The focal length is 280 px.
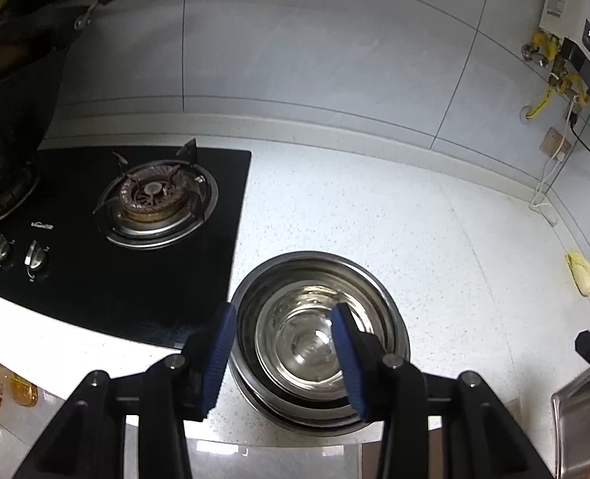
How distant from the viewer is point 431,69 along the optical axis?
42.9cm

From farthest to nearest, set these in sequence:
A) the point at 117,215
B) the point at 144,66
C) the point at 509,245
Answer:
the point at 509,245, the point at 144,66, the point at 117,215

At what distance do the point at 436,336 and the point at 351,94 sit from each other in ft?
1.506

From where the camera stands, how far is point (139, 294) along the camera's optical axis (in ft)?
0.917

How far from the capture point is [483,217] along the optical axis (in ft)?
1.711

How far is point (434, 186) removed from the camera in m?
0.553

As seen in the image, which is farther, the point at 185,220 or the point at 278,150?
the point at 278,150

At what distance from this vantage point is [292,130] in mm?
538

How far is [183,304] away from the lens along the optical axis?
285mm

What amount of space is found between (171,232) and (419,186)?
1.592 feet

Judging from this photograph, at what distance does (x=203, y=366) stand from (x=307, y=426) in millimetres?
186

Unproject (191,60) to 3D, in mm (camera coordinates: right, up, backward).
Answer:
(-195, 345, -418)

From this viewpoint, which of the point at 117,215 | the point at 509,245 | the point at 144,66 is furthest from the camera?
the point at 509,245

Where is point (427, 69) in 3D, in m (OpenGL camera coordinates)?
(0.274, 0.342, -0.429)

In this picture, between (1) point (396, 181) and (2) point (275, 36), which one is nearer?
(2) point (275, 36)

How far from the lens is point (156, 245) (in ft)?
1.071

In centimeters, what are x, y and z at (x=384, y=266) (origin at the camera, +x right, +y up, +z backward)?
(12.8, -3.9, -37.8)

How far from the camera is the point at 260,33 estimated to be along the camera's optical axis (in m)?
0.390

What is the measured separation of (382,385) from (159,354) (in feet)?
0.829

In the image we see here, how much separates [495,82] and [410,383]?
2.227 ft

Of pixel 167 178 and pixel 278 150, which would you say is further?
pixel 278 150

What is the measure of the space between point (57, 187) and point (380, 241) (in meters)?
0.584

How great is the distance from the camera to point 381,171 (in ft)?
1.790
